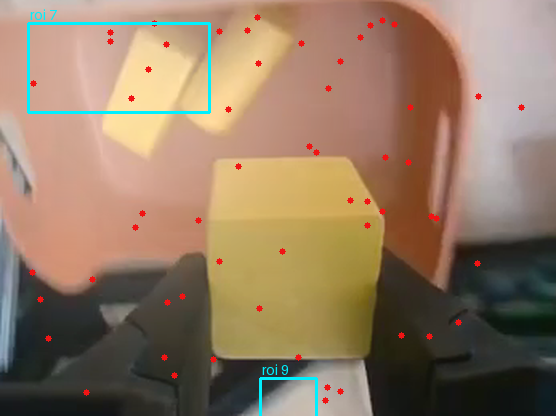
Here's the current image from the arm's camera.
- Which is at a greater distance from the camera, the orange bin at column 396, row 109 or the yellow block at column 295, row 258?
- The orange bin.
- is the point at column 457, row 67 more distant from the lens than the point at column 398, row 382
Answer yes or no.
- Yes.
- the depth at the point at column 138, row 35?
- 0.232 m.
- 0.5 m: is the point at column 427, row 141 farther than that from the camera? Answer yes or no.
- No.
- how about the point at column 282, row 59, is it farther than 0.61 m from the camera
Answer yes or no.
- No.
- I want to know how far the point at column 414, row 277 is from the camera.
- 0.091 m.
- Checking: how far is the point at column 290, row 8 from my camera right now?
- 0.241 m.
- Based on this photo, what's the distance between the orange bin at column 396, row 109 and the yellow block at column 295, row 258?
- 0.189 m.
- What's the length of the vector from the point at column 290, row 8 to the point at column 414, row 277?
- 0.183 m.
